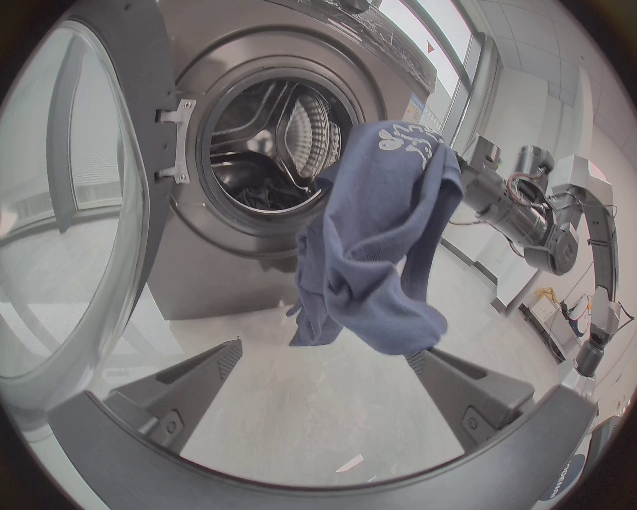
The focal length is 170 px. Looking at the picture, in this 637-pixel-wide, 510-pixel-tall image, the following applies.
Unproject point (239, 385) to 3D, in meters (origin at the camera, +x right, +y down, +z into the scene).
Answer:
(-0.192, 0.320, 0.337)

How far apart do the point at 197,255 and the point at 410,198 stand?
0.379 metres

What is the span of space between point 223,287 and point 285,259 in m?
0.175

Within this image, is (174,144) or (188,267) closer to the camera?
(174,144)

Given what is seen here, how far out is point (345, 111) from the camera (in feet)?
0.877

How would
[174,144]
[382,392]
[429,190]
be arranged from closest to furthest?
[429,190] → [174,144] → [382,392]

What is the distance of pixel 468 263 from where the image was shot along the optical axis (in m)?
1.851

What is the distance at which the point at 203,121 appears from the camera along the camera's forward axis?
18.4 cm

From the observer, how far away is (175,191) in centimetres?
22.8

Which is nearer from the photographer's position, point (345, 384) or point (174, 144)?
point (174, 144)

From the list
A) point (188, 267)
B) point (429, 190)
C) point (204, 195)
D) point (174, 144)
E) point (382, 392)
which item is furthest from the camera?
point (382, 392)

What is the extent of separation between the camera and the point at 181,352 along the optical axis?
0.338 metres

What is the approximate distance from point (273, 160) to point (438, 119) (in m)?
1.919

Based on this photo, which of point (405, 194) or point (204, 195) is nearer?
point (405, 194)

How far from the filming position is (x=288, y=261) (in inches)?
17.59

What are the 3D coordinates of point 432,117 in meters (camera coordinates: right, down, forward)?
(1.134, -1.355, 1.221)

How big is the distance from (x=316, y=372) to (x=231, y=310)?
0.995 feet

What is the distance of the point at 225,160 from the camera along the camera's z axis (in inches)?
17.73

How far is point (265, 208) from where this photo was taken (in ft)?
1.424

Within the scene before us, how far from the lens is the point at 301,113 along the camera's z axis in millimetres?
461

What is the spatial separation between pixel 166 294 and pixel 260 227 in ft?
0.943

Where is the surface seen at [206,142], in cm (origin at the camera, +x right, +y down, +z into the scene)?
(-17.0, -17.2, 20.6)

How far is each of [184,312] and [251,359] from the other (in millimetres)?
224
